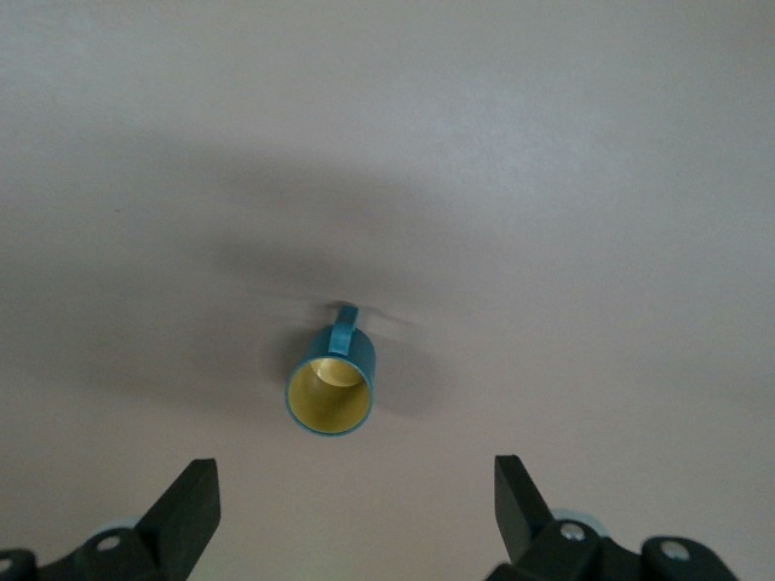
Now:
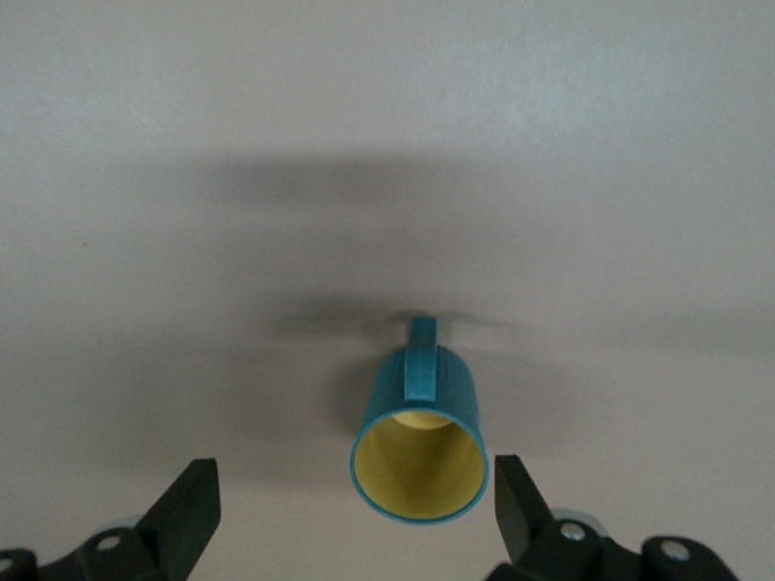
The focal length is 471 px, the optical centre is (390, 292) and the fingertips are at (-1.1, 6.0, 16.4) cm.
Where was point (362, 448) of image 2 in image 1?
[294, 381]
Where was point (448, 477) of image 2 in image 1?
[343, 411]
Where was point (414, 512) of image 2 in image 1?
[320, 428]
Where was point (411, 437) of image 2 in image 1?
[323, 386]
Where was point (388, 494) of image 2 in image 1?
[304, 414]
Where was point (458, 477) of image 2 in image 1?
[349, 410]
